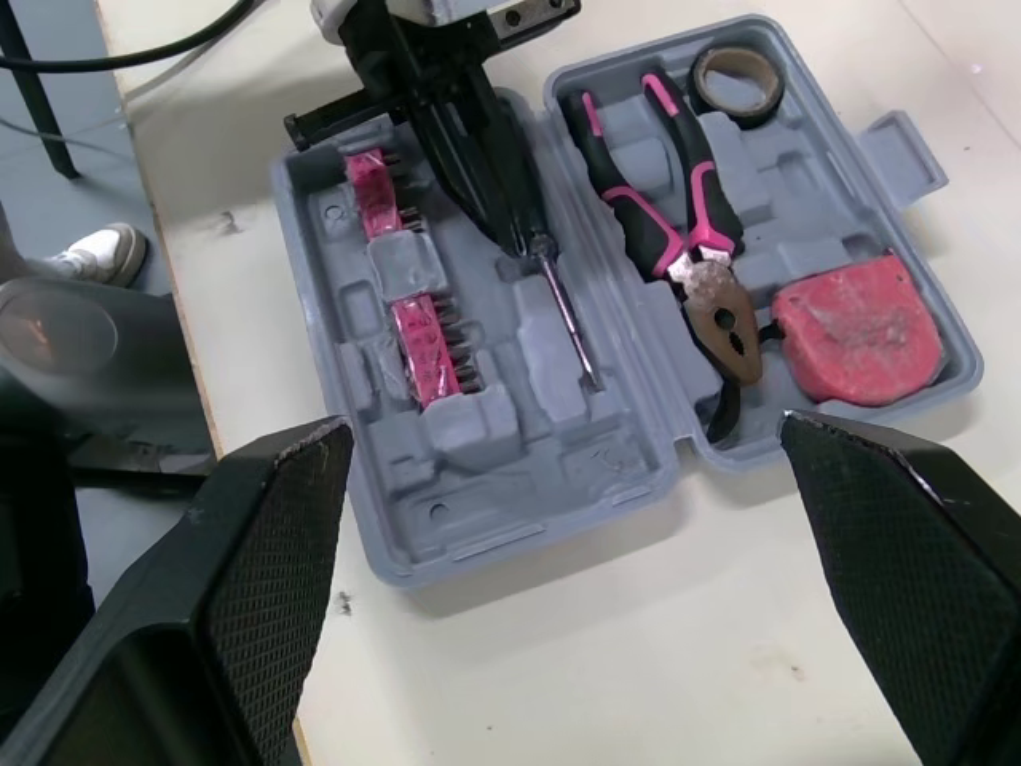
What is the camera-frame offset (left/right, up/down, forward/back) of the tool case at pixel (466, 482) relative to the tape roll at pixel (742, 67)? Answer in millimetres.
129 mm left, 190 mm down, 58 mm back
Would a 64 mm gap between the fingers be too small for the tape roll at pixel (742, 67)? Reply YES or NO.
NO
